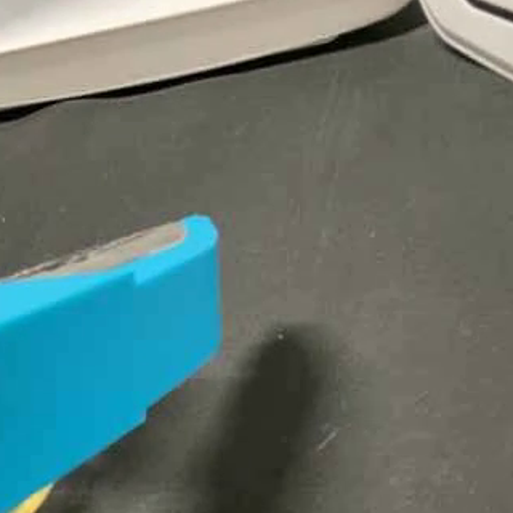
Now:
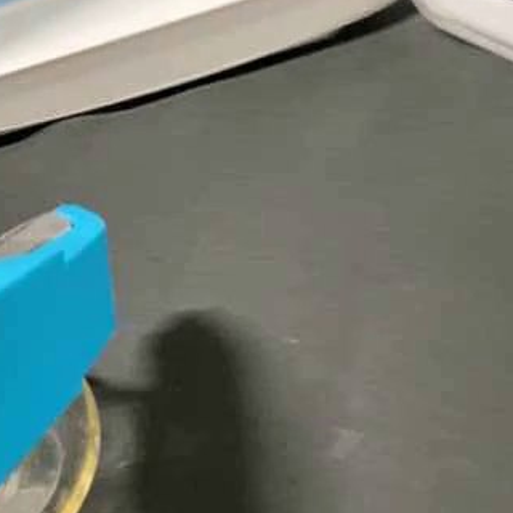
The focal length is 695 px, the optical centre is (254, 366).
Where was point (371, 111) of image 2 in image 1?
[371, 120]
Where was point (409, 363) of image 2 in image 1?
[396, 370]
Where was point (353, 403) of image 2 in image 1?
[339, 405]
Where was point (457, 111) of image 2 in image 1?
[456, 127]
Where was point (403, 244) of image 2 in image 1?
[396, 253]
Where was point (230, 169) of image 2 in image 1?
[229, 165]
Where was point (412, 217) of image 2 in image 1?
[407, 227]
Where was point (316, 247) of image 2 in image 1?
[311, 250]
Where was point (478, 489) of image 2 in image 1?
[456, 497]
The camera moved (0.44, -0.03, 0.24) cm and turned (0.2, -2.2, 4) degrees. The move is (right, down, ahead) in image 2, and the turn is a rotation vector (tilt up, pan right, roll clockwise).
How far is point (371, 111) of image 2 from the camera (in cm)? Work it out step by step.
Match in image 1: (371, 120)
Lens distortion: small
Without the rotation = (371, 120) rotated by (-0.2, 2.2, -4) degrees = (381, 113)
Shift in x = 381 - 371 = 10 px
Pixels from centre = 381 - 254 = 127 px
Depth = (focal length * move right - pixels from centre * move ahead) / shift = (695 * 0.44 - 127 * 0.24) / 10 = (305.8 - 30.48) / 10 = 275.32 / 10 = 27.5 cm
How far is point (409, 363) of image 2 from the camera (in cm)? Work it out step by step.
Match in image 1: (396, 370)
Lens distortion: small
Without the rotation = (396, 370) rotated by (-0.2, 2.2, -4) degrees = (424, 362)
Shift in x = 424 - 409 = 15 px
Pixels from centre = 424 - 254 = 170 px
Depth = (focal length * move right - pixels from centre * move ahead) / shift = (695 * 0.44 - 170 * 0.24) / 15 = (305.8 - 40.8) / 15 = 265 / 15 = 17.7 cm
